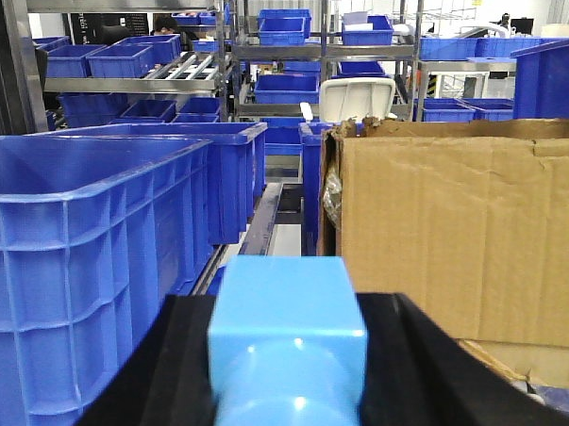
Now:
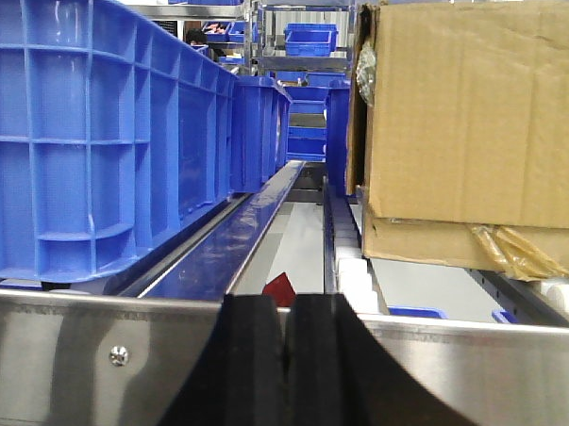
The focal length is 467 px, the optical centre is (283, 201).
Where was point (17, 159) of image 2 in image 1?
[3, 342]
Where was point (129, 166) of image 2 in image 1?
[110, 317]
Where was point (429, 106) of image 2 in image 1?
[393, 232]
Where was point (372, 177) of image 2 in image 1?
hidden
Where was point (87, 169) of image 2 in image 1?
[70, 345]
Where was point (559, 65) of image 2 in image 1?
[511, 199]
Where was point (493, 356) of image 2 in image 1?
out of view
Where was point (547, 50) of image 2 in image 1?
[500, 185]
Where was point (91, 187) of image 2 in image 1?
[75, 360]
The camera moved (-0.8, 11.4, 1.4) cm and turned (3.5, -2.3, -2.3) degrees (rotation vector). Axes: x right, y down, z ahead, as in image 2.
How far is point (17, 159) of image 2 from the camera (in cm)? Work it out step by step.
Same point in image 1: (3, 342)
Lens distortion: small
Without the rotation = (3, 342) rotated by (-3.5, 2.3, 2.3) degrees = (17, 359)
Disparity in y = 359 - 159 = 200 px
Pixels from centre = 359 - 201 = 158 px
Depth = (focal length × move down - pixels from centre × move ahead) / disparity = (467 × 11.4 - 158 × 1.4) / 200 = (5323.8 - 221.2) / 200 = 5102.6 / 200 = 25.5 cm
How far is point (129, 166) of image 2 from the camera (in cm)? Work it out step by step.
Same point in image 1: (110, 317)
Lens distortion: small
Without the rotation = (110, 317) rotated by (-3.5, 2.3, 2.3) degrees = (123, 339)
Disparity in y = 339 - 166 = 173 px
Pixels from centre = 339 - 201 = 138 px
Depth = (focal length × move down - pixels from centre × move ahead) / disparity = (467 × 11.4 - 138 × 1.4) / 173 = (5323.8 - 193.2) / 173 = 5130.6 / 173 = 29.7 cm
